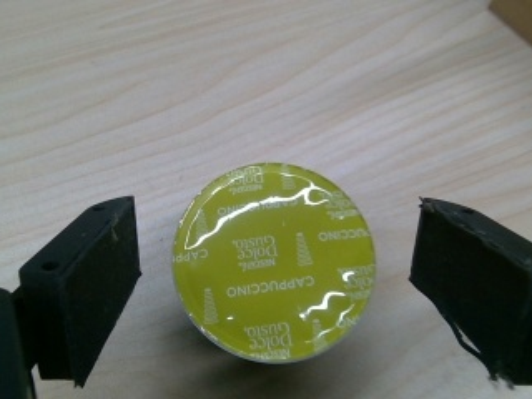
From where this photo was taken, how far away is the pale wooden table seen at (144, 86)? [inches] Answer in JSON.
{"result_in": 6.7}
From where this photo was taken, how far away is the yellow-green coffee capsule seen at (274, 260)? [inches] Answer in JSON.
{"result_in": 3.6}
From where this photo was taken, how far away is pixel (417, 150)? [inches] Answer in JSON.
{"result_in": 6.3}
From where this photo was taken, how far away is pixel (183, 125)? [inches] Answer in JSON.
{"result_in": 6.3}
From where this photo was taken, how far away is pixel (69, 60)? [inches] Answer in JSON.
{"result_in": 6.9}
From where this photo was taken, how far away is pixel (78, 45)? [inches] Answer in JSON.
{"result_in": 7.1}
